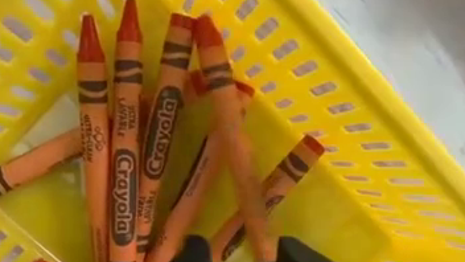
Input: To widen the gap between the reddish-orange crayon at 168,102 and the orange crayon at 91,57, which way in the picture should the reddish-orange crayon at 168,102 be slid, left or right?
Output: right
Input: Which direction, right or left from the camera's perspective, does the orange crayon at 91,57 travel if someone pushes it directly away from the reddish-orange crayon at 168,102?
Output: left
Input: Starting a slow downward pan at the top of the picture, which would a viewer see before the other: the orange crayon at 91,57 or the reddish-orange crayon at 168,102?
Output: the orange crayon
